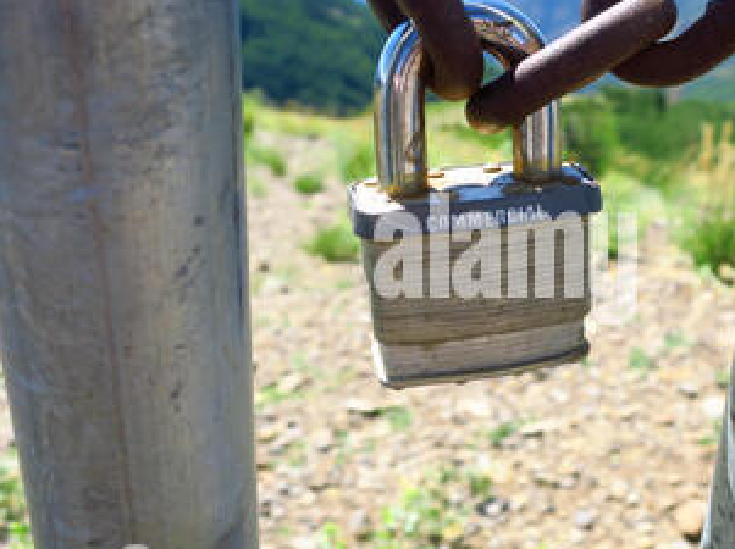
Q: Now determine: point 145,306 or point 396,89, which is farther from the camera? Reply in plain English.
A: Of the two, point 145,306 and point 396,89, the farther is point 396,89.
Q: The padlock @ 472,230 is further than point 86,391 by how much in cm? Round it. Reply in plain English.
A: Along the optical axis, the padlock @ 472,230 is offset behind point 86,391 by 4 cm.
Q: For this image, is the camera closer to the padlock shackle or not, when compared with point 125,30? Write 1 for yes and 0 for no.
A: 0
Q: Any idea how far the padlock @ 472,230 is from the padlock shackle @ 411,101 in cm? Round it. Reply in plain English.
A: The padlock shackle @ 411,101 lies at a distance from the padlock @ 472,230 of about 3 cm.
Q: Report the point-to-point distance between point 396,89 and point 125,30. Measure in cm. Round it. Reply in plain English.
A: Straight-line distance, point 396,89 to point 125,30: 7 cm.
